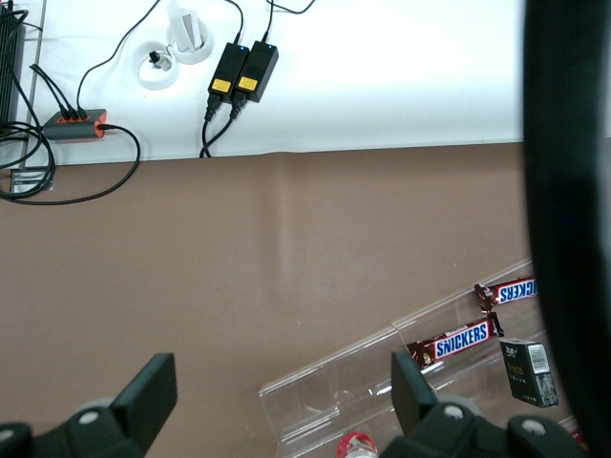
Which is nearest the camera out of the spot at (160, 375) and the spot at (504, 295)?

spot at (160, 375)

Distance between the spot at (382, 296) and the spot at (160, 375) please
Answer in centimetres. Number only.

48.7

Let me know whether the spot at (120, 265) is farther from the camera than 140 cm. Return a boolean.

false

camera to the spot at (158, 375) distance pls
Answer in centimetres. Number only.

12.3

